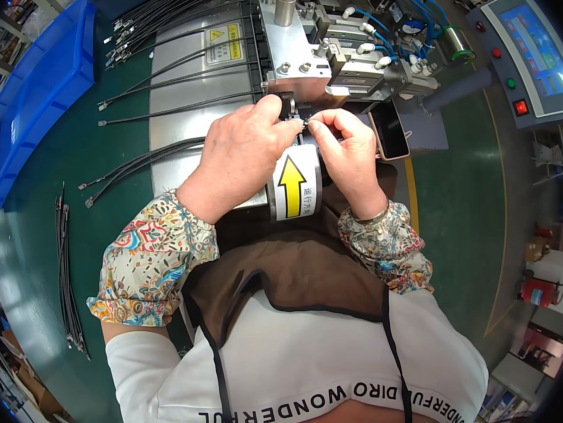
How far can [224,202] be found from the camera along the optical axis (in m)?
0.20

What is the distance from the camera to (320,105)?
0.835ft

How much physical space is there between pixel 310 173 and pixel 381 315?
17.4cm

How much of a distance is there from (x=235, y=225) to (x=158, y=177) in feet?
0.91

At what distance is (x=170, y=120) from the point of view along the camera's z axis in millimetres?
242

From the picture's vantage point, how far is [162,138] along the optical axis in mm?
244

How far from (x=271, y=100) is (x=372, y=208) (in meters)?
0.16

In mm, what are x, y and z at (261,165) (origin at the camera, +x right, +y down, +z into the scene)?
(-17, -40, 185)

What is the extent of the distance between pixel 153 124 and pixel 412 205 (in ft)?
4.56

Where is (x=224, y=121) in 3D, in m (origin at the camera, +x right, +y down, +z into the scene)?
(-0.052, -0.082, 0.179)

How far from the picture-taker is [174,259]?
0.654ft

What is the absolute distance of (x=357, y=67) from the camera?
0.23 metres

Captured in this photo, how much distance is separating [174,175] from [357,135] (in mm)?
226

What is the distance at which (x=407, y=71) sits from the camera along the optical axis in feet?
0.78

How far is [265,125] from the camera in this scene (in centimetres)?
18.0

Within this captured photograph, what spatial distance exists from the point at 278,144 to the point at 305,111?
119 mm

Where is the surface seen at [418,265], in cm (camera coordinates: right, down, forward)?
(20.7, 8.2, 27.1)

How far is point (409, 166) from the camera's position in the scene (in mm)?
1174
